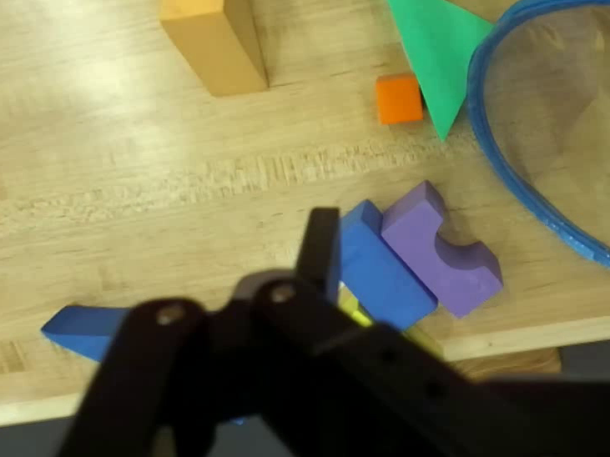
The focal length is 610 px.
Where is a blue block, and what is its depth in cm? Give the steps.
Pixel: (394, 298)
Endpoints: (348, 288), (398, 256)
Size in the image = √((398 - 348)² + (288 - 256)²) = 59 px
Physical size ≈ 3.7 cm
Distance = focal length × physical size / size in the image = 610 × 3.7 / 59 = 38.3 cm
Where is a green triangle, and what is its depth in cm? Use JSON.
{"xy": [442, 31], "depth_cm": 33.6}
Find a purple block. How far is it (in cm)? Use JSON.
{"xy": [457, 271], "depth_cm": 37.5}
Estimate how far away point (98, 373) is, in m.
0.091
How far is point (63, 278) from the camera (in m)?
0.438
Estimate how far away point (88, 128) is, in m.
0.404
